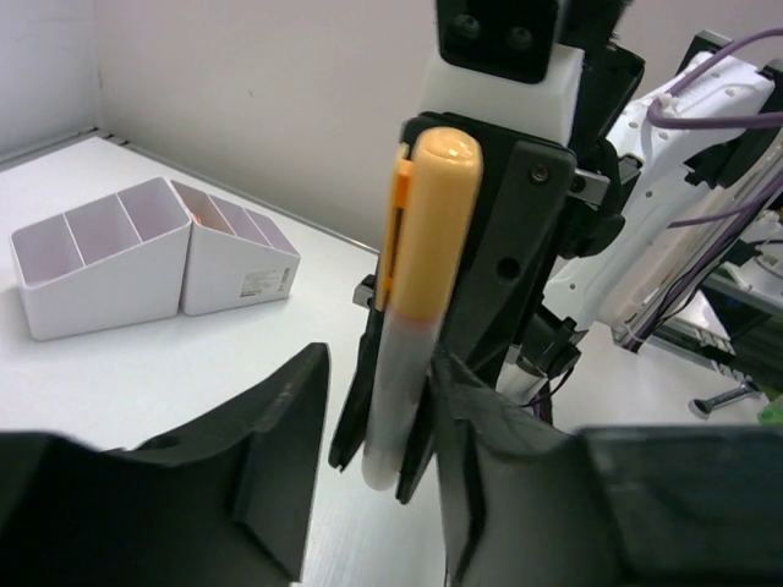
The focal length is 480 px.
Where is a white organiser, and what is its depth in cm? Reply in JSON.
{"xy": [102, 263], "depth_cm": 45.1}
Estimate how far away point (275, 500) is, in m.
0.086
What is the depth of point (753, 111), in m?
0.376
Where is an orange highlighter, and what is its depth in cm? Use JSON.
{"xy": [436, 184], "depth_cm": 9.6}
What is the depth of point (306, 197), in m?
0.878
